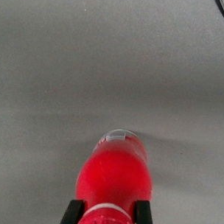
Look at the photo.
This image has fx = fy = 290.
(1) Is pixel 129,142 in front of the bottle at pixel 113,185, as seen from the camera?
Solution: No
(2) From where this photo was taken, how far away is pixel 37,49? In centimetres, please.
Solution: Around 28.6 centimetres
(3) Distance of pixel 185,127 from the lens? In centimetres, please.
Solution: Around 28.5 centimetres
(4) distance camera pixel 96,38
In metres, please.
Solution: Around 0.283 metres
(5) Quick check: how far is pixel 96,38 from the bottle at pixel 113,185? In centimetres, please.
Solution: Around 17.4 centimetres
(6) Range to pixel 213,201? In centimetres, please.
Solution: Around 29.0 centimetres
